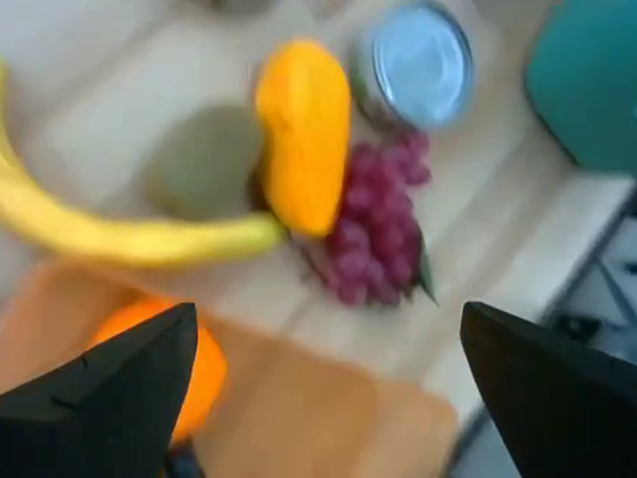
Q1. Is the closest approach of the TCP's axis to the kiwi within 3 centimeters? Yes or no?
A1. no

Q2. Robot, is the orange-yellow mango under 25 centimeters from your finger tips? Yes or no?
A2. yes

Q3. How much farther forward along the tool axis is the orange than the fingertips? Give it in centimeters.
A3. Around 8.3 centimeters forward.

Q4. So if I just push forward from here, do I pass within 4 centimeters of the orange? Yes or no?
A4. no

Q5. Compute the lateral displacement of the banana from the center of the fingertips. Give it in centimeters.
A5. It comes to 11.1 centimeters to the left.

